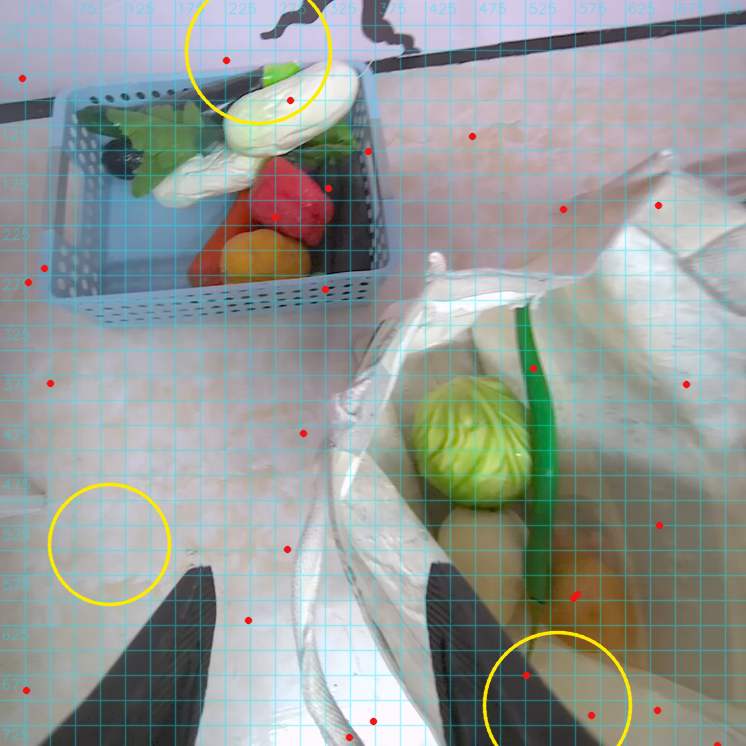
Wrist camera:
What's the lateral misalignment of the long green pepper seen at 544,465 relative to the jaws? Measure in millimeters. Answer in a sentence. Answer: In the left-right direction, the long green pepper seen at 544,465 is displaced from the claw by 164 millimeters to the right.
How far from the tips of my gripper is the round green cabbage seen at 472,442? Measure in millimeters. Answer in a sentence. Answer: From the fingertips, the distance to the round green cabbage seen at 472,442 comes to 234 millimeters.
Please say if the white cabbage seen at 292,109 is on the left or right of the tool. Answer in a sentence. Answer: Horizontally, the white cabbage seen at 292,109 is offset from the gripper to the left.
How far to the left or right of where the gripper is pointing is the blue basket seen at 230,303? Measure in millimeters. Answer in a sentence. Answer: The lateral shift required before the jaws line up with the blue basket seen at 230,303 is 72 millimeters to the left.
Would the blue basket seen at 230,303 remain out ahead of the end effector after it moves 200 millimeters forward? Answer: Yep.
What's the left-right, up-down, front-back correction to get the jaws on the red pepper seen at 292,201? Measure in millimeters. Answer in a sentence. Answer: The end effector reaches the red pepper seen at 292,201 with its fingertips after moving 17 millimeters to the left, 37 millimeters up and 318 millimeters forward.
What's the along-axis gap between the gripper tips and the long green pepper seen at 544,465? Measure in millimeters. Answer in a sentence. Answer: In the gripper's forward direction, the gap from the tips to the long green pepper seen at 544,465 measures 169 millimeters.
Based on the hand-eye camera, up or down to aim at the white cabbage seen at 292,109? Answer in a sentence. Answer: To be aimed dead at the white cabbage seen at 292,109, I should move in my camera view up.
